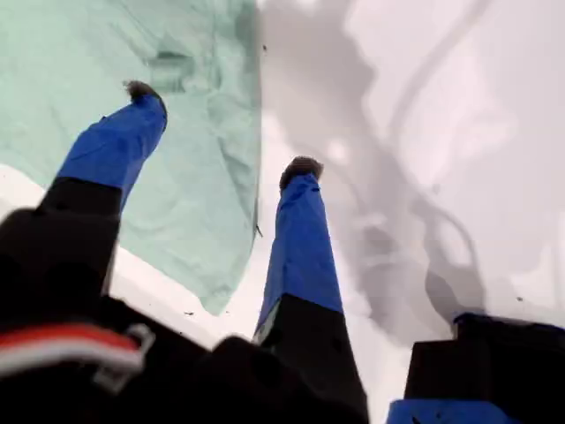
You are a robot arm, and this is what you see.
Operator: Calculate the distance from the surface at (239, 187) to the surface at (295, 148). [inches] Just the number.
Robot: 2.2
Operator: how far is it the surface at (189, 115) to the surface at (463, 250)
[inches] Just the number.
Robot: 8.3
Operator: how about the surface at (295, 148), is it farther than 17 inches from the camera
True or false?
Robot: false
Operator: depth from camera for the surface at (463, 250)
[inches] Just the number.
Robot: 11.5
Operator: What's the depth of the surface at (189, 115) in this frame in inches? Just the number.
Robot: 12.1
